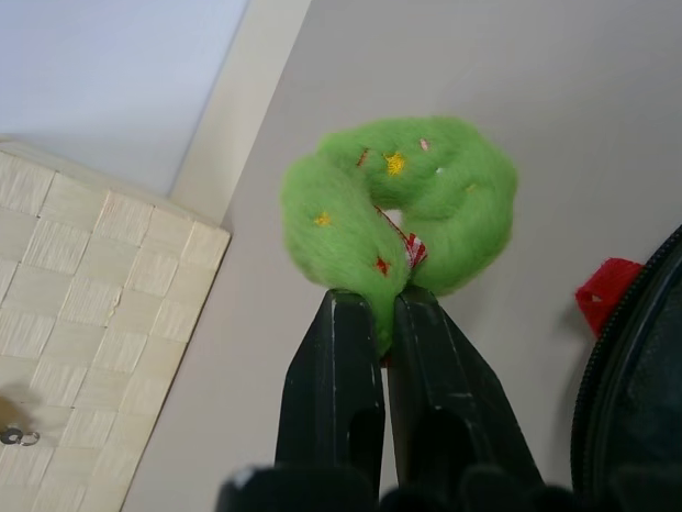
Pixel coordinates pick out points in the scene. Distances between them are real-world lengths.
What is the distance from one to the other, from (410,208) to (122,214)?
0.265m

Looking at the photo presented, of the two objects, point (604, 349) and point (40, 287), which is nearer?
point (604, 349)

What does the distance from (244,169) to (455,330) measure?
355 millimetres

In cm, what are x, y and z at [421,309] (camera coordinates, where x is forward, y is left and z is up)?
(7.9, -1.4, -1.0)

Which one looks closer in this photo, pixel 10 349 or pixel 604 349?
pixel 604 349

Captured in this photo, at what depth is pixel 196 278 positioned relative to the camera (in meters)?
0.356

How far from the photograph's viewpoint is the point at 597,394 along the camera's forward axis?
121mm

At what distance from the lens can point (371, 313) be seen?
0.078 meters

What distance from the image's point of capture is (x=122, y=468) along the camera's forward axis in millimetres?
362

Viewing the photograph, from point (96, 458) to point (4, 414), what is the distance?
0.270 ft

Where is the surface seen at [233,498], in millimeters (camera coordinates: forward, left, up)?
(48, 12, -28)

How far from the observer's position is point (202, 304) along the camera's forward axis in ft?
1.212

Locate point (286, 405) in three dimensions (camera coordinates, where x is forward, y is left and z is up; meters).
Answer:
(0.064, 0.008, -0.022)

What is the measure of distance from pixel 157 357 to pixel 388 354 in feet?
1.055

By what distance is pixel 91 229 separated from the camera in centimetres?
29.7

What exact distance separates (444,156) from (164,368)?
0.332 metres

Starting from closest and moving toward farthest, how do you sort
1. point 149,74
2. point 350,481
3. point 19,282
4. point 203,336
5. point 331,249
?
1. point 350,481
2. point 331,249
3. point 19,282
4. point 203,336
5. point 149,74

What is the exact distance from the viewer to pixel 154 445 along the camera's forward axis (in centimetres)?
36.6

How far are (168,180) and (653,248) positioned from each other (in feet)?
1.628

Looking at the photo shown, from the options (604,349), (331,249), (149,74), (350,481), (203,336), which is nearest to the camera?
(350,481)

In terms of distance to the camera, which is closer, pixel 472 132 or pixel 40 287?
pixel 472 132

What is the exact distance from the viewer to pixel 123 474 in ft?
1.195

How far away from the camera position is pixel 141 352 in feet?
1.130
